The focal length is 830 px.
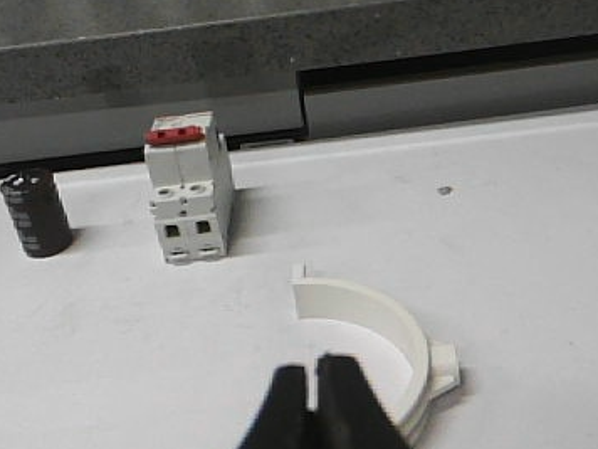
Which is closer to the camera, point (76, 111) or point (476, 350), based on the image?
point (476, 350)

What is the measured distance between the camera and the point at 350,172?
0.535 meters

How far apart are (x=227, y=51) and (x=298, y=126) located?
82 millimetres

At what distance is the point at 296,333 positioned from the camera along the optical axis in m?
0.406

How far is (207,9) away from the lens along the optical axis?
0.555 metres

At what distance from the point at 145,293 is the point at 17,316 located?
0.069m

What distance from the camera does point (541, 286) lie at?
1.342 feet

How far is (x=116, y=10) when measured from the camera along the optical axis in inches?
22.82

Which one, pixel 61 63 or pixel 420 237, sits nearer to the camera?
pixel 420 237

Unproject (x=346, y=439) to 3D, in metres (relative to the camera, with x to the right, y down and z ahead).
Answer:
(0.005, 0.024, 0.091)

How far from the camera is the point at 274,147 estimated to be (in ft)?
1.915

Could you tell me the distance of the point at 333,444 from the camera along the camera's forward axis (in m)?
0.093

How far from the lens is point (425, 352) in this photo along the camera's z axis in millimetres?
353

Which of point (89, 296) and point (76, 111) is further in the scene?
point (76, 111)

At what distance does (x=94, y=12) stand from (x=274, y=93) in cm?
14.0

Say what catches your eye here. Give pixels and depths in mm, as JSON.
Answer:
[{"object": "breaker", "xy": [188, 189], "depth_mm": 457}]

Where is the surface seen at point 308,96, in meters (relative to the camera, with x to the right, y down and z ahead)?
(0.006, -0.089, 0.576)

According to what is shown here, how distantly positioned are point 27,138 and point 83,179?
0.050 m
